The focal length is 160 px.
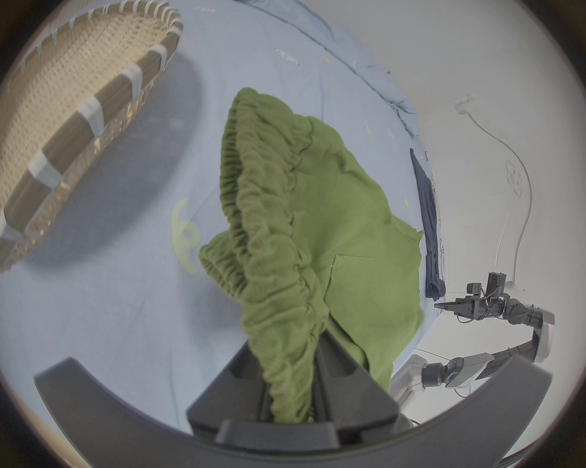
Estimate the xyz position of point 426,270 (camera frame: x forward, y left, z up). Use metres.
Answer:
(0.463, -0.475, -0.132)

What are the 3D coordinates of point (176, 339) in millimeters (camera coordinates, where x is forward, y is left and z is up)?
(91, 88, -80)

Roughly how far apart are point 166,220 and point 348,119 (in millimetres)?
346

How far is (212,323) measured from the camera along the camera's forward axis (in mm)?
109

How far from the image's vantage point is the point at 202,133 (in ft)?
0.390

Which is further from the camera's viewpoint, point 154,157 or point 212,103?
point 212,103

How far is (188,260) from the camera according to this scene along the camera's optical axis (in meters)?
0.106

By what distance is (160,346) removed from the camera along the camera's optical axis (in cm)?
8.2

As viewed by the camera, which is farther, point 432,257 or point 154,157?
point 432,257

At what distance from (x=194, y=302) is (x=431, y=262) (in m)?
0.681

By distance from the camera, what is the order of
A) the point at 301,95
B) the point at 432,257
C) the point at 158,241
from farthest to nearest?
the point at 432,257 > the point at 301,95 > the point at 158,241

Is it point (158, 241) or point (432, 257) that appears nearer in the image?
point (158, 241)

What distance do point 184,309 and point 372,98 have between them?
716 millimetres

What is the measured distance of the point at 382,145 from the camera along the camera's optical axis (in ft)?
1.158

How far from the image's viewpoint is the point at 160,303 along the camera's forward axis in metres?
0.090

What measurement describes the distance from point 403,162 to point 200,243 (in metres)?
0.620

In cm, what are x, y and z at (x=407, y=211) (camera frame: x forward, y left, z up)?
(39.5, -32.7, 6.3)

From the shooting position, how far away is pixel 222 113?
130 mm

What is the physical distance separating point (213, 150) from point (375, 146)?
36.1 cm

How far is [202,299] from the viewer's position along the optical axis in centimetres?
10.8

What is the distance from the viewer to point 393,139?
44.0 cm

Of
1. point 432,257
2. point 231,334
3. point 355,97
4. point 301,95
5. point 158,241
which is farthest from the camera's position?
point 432,257

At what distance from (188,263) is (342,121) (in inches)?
12.79
